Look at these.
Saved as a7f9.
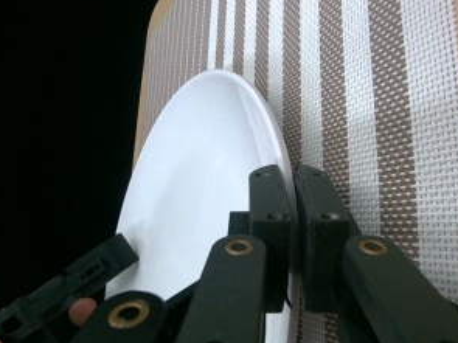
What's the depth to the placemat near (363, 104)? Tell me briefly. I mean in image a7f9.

Around 105 millimeters.

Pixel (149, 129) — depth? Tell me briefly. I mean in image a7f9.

Pixel (149, 129) sits about 326 millimeters away.

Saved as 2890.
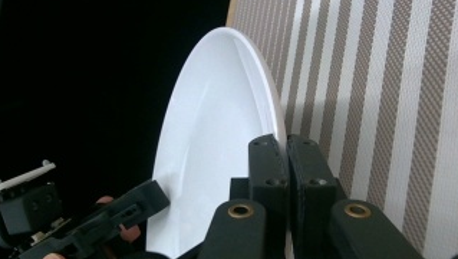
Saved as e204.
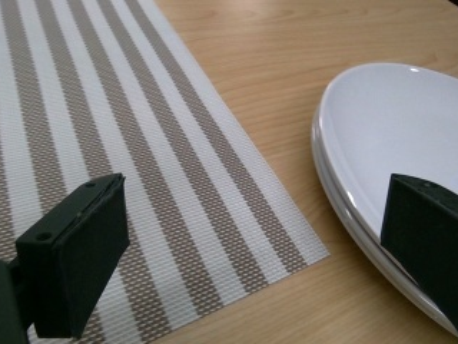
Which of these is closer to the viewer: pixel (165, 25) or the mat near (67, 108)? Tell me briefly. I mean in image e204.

The mat near (67, 108) is in front.

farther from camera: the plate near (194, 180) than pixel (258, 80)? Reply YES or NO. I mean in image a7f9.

YES.

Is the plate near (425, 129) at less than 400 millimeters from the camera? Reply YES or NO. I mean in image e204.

YES.

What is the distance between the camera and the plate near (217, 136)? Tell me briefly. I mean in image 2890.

That's 190 millimeters.

